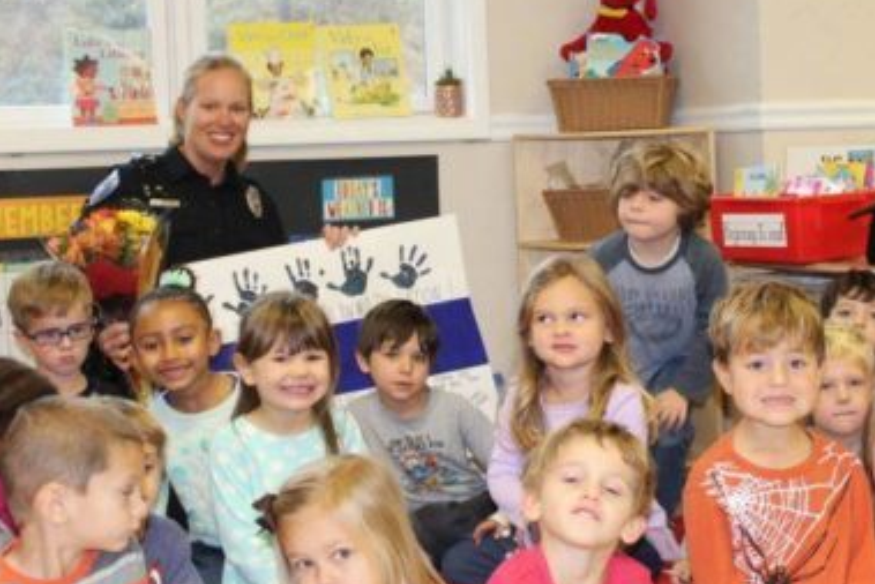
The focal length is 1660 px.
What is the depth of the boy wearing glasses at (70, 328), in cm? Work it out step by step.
Edges: (35, 264), (87, 395)
True span ≈ 29.5 cm
Span in pixels = √((87 − 35)² + (395 − 264)²) = 141 px
Depth = focal length × true span / span in pixels = 1660 × 29.5 / 141 = 347.3 cm
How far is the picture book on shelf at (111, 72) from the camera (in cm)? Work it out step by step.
Edges: (110, 33), (110, 126)
True span ≈ 25.5 cm
Span in pixels = 126 − 33 = 93 px
Depth = focal length × true span / span in pixels = 1660 × 25.5 / 93 = 455.2 cm
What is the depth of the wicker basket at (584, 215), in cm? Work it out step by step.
Edges: (548, 212), (615, 212)
True span ≈ 19.6 cm
Span in pixels = 615 − 548 = 67 px
Depth = focal length × true span / span in pixels = 1660 × 19.6 / 67 = 485.6 cm
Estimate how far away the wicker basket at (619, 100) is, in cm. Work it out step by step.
Edges: (551, 106), (675, 101)
True span ≈ 35.9 cm
Span in pixels = √((675 − 551)² + (106 − 101)²) = 124 px
Depth = focal length × true span / span in pixels = 1660 × 35.9 / 124 = 480.6 cm
